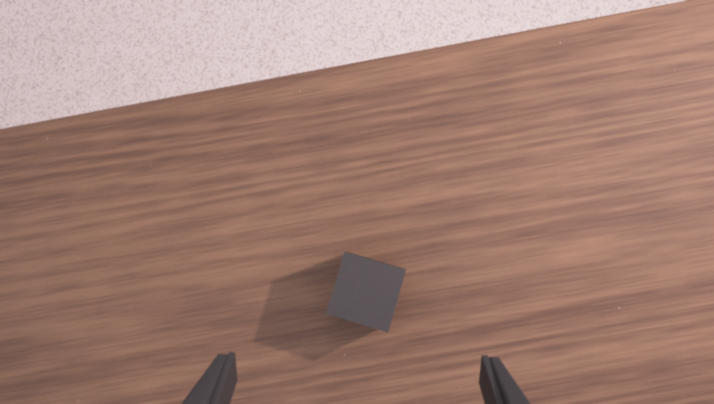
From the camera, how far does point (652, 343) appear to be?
385mm

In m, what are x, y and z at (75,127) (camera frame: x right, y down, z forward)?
(-0.211, -0.056, 0.421)

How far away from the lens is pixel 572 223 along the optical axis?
39.6cm

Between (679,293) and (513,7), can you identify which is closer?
(679,293)

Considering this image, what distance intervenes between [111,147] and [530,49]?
12.53 inches

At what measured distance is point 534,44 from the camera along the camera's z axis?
0.410 meters

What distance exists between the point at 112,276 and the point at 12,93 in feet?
4.019

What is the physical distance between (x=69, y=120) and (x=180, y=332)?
18.0cm

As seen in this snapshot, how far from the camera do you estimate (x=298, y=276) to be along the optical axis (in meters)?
0.401

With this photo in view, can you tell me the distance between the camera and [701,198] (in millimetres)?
393

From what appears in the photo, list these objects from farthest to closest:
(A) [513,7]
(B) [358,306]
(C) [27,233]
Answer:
(A) [513,7], (C) [27,233], (B) [358,306]

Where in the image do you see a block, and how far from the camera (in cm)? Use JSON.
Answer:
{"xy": [366, 291], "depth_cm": 35.7}

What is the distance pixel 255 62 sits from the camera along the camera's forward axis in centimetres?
135.8

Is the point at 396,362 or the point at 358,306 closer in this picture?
the point at 358,306

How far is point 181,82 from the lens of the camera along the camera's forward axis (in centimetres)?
136.2

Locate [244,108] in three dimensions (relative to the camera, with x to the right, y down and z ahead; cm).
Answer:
(-8.3, -7.0, 41.6)

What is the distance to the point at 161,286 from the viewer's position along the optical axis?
0.406 metres

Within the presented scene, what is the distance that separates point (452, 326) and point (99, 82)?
4.135ft
